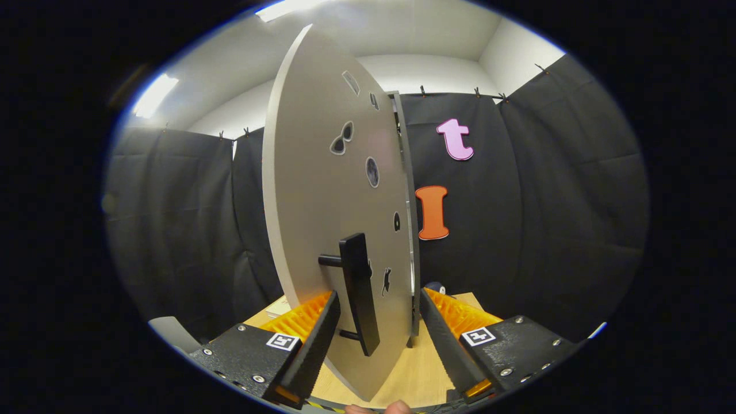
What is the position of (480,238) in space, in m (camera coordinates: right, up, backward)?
(0.496, -0.127, -0.773)

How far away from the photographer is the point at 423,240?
2.727ft

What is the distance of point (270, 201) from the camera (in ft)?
0.36

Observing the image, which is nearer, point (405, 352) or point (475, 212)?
point (405, 352)

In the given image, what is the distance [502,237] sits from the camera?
0.75 metres

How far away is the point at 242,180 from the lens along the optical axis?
996mm

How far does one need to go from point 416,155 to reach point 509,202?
52.5cm

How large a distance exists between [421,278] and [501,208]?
54.6 centimetres

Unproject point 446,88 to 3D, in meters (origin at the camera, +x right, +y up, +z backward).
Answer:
(0.450, 0.894, -0.849)

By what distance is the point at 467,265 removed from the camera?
0.79 metres

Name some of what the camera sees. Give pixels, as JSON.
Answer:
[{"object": "cabinet door", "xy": [322, 230]}]

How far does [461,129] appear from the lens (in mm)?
764

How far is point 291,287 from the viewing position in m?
0.11

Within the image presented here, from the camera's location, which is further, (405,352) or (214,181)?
(214,181)

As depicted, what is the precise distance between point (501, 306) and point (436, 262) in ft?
1.75

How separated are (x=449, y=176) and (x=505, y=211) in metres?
0.34

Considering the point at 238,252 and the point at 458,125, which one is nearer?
the point at 458,125

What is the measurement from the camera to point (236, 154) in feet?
3.33
